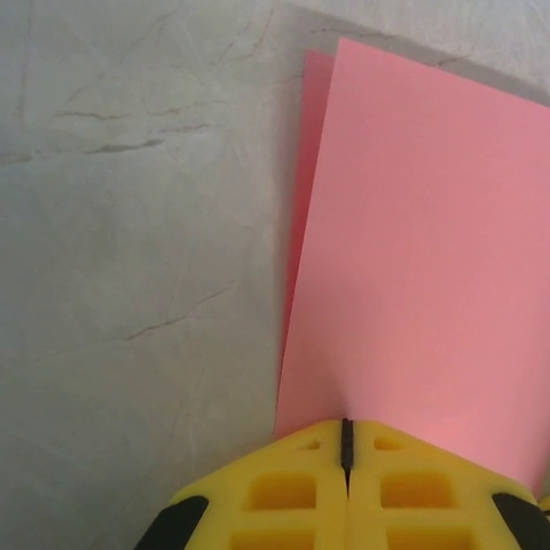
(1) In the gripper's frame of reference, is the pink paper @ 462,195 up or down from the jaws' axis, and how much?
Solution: Shift 4.6 centimeters up.
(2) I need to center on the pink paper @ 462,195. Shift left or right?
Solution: Easy: right.
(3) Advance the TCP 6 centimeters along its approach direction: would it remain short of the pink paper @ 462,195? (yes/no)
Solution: no
